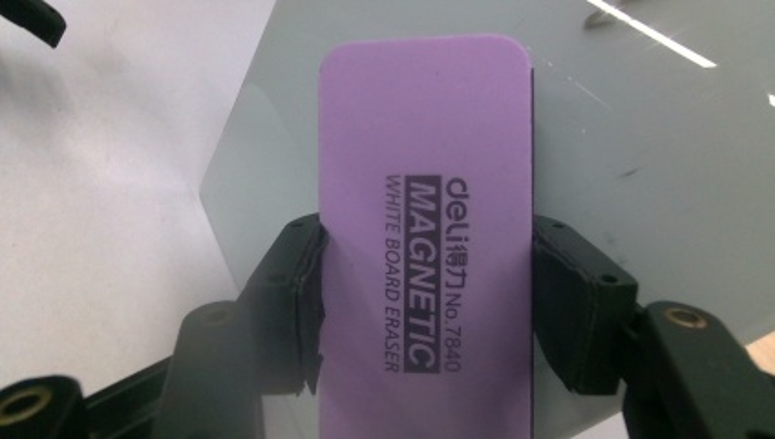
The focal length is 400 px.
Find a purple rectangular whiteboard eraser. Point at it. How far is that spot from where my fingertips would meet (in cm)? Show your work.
Where the fingertips would meet: pixel (418, 242), depth ≈ 11.2 cm
Purple rectangular whiteboard eraser: pixel (426, 99), depth ≈ 8.4 cm
Ahead = object depth - fingertip depth = 8.4 - 11.2 = -2.8 cm
Right of the fingertips ≈ 0.0 cm
Down from the fingertips ≈ -3.2 cm
Total distance = sqrt(ahead^2 + right^2 + down^2) = sqrt((-2.8)^2 + 0.0^2 + (-3.2)^2) = 4.3 cm
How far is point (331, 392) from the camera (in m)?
0.085
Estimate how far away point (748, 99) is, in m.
0.087
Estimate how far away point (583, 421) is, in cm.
8.4
